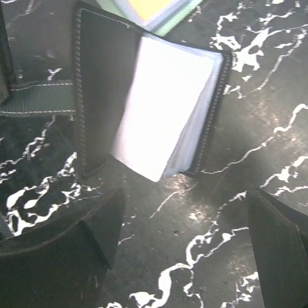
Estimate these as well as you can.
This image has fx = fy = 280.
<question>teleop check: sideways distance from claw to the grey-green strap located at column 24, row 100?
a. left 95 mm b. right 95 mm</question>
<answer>a</answer>
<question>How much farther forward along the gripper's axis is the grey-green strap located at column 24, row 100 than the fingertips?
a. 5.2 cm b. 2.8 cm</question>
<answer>a</answer>
